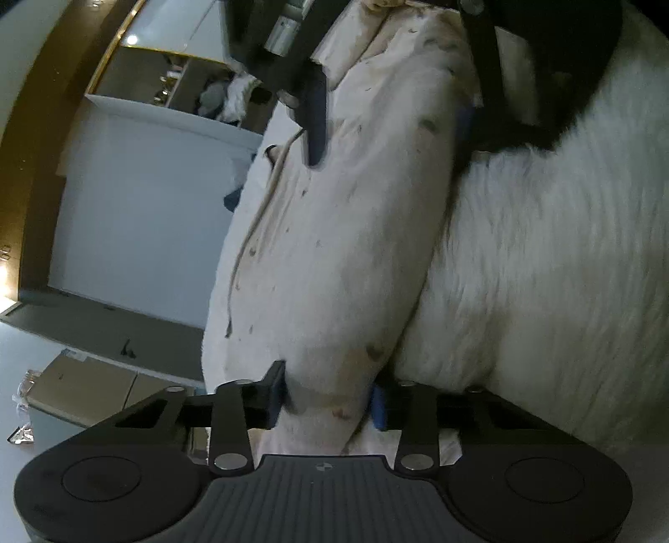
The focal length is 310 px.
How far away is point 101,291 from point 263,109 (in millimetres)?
2103

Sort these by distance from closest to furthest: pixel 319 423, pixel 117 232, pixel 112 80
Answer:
pixel 319 423 → pixel 112 80 → pixel 117 232

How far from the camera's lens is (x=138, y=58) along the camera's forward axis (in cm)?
158.0

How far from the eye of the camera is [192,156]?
2.113 meters

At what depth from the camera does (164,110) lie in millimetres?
1718

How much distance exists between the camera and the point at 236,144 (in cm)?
211.7

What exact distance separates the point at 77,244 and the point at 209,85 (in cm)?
177.1

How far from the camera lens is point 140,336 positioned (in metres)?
2.189

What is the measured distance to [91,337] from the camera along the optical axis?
73.91 inches

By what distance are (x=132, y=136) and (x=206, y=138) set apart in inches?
25.58

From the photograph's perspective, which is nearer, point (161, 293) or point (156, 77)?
point (156, 77)

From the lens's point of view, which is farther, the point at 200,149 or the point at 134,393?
the point at 200,149

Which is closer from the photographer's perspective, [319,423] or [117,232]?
[319,423]

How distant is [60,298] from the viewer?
6.855 ft

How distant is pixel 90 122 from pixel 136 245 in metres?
1.215

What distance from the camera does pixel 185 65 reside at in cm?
164.1

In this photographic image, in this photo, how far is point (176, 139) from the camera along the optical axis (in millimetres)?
2026

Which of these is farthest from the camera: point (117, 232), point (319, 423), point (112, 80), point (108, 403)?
point (117, 232)

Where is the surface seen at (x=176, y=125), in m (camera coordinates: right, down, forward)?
(-1.126, -1.308, 1.933)

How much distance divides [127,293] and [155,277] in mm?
339

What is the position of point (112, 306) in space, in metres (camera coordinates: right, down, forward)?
(-1.929, 0.075, 2.384)

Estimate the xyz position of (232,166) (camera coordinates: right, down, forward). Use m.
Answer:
(-0.701, -0.997, 2.167)

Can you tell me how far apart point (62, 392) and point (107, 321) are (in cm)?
160.6
